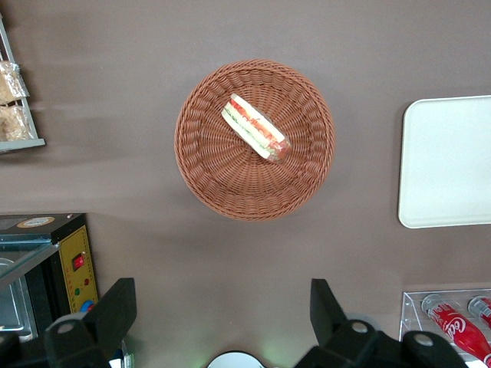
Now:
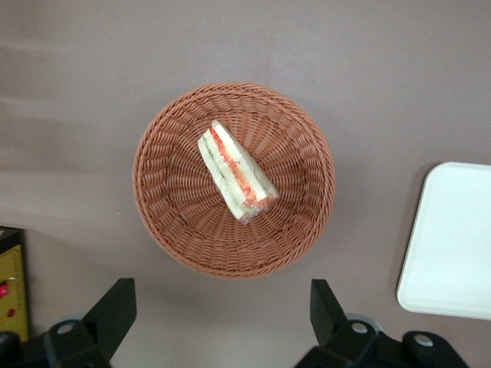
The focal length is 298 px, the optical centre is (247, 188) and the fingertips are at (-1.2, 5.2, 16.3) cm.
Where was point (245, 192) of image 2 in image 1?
[268, 138]
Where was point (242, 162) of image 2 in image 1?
[262, 118]
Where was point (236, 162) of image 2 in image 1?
[257, 119]
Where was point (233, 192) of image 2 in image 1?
[258, 140]
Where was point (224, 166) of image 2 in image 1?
[247, 124]
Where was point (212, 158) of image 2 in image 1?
[236, 121]
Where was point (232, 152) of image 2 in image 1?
[251, 113]
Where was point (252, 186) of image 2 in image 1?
[272, 133]
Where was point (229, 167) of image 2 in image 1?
[252, 124]
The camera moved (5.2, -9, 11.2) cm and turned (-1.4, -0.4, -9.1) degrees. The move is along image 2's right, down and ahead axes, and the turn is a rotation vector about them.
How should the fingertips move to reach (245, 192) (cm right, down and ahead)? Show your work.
Match in image 1: (268, 138)
Lens distortion: small
With the camera's turn undone = (268, 138) rotated by (1.4, 0.4, 9.1) degrees = (278, 135)
Disparity in y = 135 − 192 = -57 px
Pixels from centre = 135 − 188 = -53 px
Depth = (focal length × move down − pixels from centre × move ahead) ÷ disparity = (298 × (-9) − (-53) × 11.2) ÷ (-57) = (-2682 − (-593.6)) ÷ (-57) = -2088.4 ÷ (-57) = 36.6 cm
Right of the camera = (x − centre x) × depth ÷ focal length = (245 − 247) × 36.6 ÷ 298 = -0.2 cm
Down from the camera = (y − centre y) × depth ÷ focal length = (192 − 188) × 36.6 ÷ 298 = 0.5 cm
From the fingertips = (right, down, depth) − fingertips = (-0.2, 0.5, 36.6) − (-1.2, 5.2, 16.3) = (1.0, -4.7, 20.3) cm
Is that point where the fingertips would close? no
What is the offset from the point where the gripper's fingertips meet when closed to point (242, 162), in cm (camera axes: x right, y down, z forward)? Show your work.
Match in image 1: (262, 118)
Lens distortion: small
With the camera's turn undone = (262, 118) rotated by (1.4, 0.4, 9.1) degrees = (276, 114)
Disparity in y = 114 − 162 = -48 px
Pixels from centre = 114 − 188 = -74 px
Depth = (focal length × move down − pixels from centre × move ahead) ÷ disparity = (298 × (-9) − (-74) × 11.2) ÷ (-48) = (-2682 − (-828.8)) ÷ (-48) = -1853.2 ÷ (-48) = 38.6 cm
Right of the camera ≈ -0.6 cm
Down from the camera ≈ -3.2 cm
From the fingertips = (right, down, depth) − fingertips = (-0.6, -3.2, 38.6) − (-1.2, 5.2, 16.3) = (0.6, -8.4, 22.3) cm
Is that point where the fingertips would close? no
